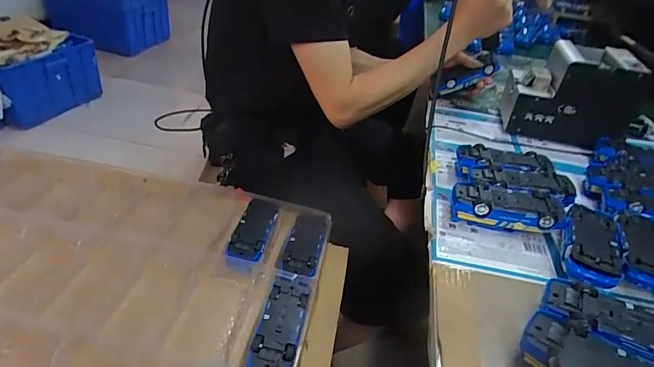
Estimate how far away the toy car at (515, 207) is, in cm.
52.8
